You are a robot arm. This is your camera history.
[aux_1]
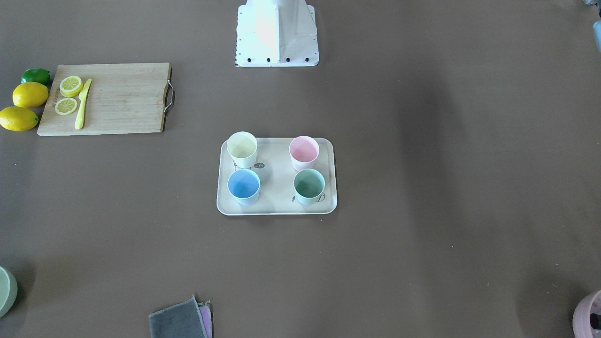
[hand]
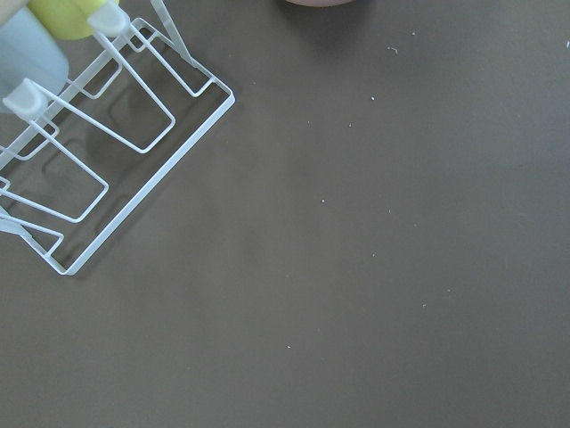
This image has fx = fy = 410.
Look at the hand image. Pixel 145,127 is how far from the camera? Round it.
0.40 m.
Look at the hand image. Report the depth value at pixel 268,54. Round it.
0.41 m.
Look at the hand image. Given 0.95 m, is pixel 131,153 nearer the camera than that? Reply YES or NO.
YES.
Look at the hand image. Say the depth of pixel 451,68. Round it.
0.39 m.
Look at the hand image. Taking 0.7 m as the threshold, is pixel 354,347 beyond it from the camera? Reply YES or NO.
NO.
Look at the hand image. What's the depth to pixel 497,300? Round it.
0.35 m.
